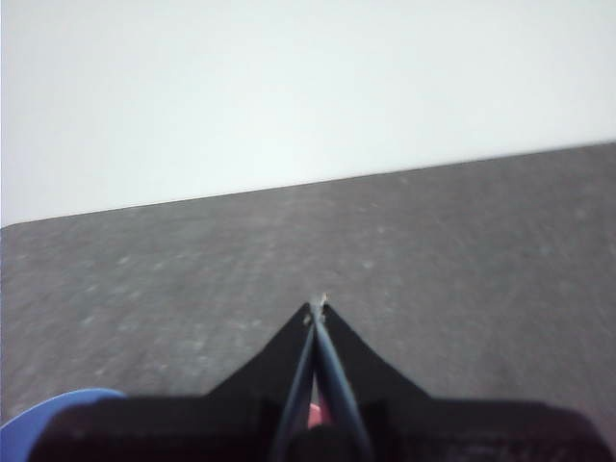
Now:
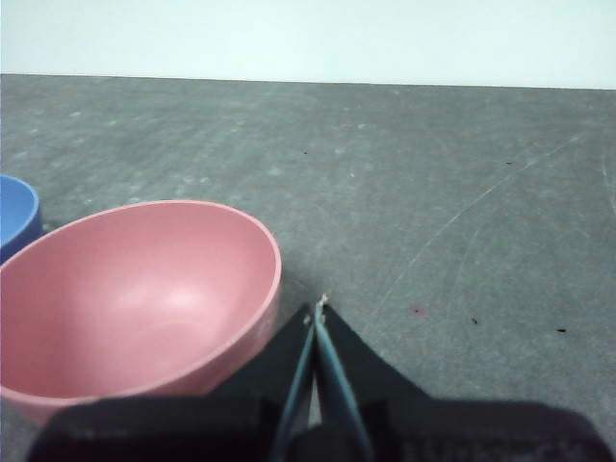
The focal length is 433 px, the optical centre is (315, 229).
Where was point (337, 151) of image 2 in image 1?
[364, 264]
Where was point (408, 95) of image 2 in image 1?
[415, 182]
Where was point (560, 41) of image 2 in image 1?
[546, 108]
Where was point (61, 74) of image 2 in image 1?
[97, 211]
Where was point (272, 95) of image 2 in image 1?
[292, 204]
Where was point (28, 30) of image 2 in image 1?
[61, 180]
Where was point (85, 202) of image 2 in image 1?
[160, 369]
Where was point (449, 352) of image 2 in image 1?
out of view
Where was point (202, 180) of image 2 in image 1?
[254, 324]
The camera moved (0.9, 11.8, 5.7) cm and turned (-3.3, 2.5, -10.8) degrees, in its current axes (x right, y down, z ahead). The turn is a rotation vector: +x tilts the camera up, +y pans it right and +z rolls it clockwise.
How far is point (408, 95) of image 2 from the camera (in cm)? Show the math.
Match in image 1: (415, 182)
Lens distortion: small
With the camera's turn undone = (415, 182) rotated by (3.3, -2.5, 10.8) degrees = (405, 175)
Parallax in y = 175 - 95 = 80 px
Pixels from centre = 175 - 229 = -54 px
Depth = (focal length * move down - pixels from centre * move ahead) / parallax = (433 * 11.8 - (-54) * 5.7) / 80 = (5109.4 - (-307.8)) / 80 = 5417.2 / 80 = 67.7 cm
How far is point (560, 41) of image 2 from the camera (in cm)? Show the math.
Match in image 1: (546, 108)
Lens distortion: small
With the camera's turn undone = (546, 108) rotated by (3.3, -2.5, 10.8) degrees = (546, 128)
Parallax in y = 128 - 41 = 87 px
Pixels from centre = 128 - 229 = -101 px
Depth = (focal length * move down - pixels from centre * move ahead) / parallax = (433 * 11.8 - (-101) * 5.7) / 87 = (5109.4 - (-575.7)) / 87 = 5685.1 / 87 = 65.3 cm
